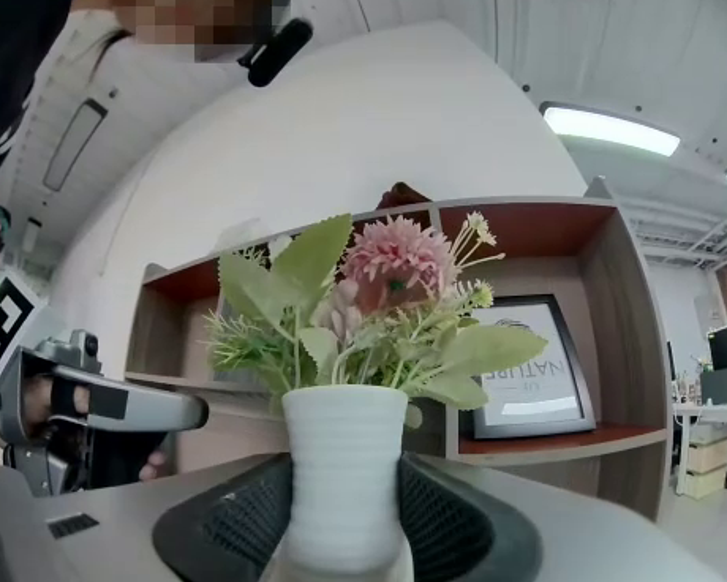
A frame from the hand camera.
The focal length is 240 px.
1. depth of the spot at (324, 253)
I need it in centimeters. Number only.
10.2
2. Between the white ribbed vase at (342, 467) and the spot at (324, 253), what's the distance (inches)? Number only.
3.6
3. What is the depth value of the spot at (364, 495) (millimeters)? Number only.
81
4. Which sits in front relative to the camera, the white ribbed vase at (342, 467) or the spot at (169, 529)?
spot at (169, 529)
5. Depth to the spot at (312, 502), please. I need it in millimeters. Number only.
78
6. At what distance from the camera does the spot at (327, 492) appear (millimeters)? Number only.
79
